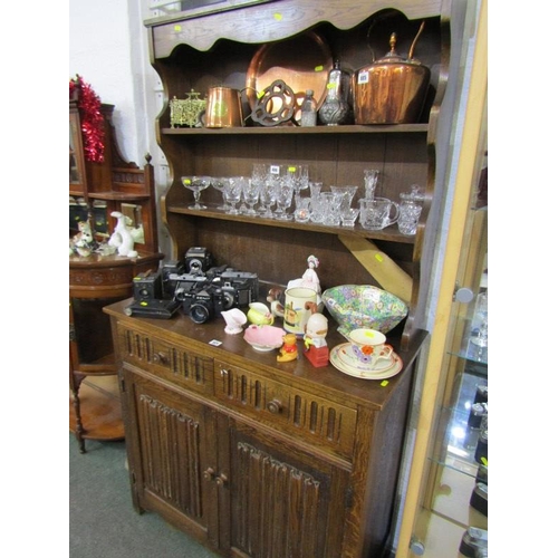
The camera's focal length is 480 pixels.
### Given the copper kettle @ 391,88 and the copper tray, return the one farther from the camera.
the copper tray

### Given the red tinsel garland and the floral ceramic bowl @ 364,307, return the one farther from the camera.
the red tinsel garland

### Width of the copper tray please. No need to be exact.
27 cm

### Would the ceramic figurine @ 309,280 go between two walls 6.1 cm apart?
no

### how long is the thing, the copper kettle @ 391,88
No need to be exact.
29 cm

